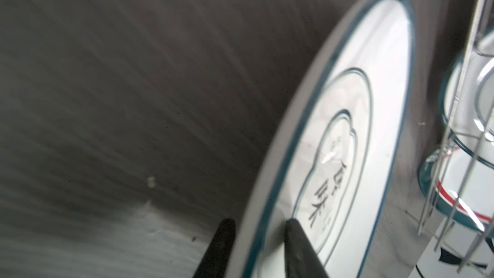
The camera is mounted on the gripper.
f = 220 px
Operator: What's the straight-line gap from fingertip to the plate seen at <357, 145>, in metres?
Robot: about 0.098 meters
